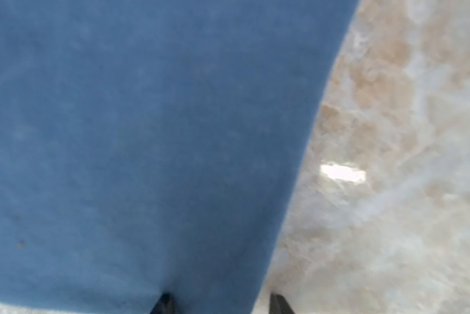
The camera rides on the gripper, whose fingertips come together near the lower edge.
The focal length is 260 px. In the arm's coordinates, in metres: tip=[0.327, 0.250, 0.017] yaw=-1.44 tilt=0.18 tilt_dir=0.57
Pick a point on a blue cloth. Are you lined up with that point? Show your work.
Blue cloth: at (100, 71)
Spot straight below the gripper: (231, 297)
Gap right in the image ≈ -0.035 m
Gap up in the image ≈ 0.076 m
Image right, in the arm's axes = (cos(yaw), sin(yaw)) = (cos(-1.44), sin(-1.44)) = (0.130, -0.991)
Image up, in the arm's axes = (-sin(yaw), cos(yaw)) = (0.991, 0.130)
Move = gap right × image right + gap up × image up = -0.035 × (0.130, -0.991) + 0.076 × (0.991, 0.130) = (0.071, 0.045) m
Target = tip + move = (0.327, 0.250) + (0.071, 0.045) = (0.398, 0.295) m
Distance to move = √(0.071² + 0.045²) = 0.084 m
Lined up (within 0.02 m)? 0.084 ≥ 0.02, so no
